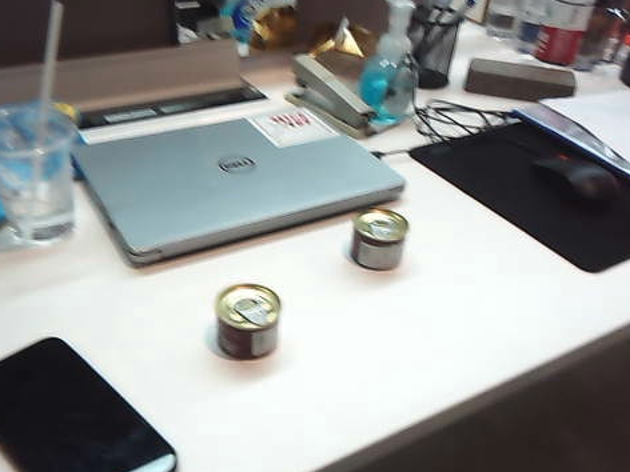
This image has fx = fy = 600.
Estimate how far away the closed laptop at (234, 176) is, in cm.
70.8
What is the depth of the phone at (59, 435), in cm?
39.0
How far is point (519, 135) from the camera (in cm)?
83.2
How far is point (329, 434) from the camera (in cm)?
44.1
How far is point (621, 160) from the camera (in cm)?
76.1
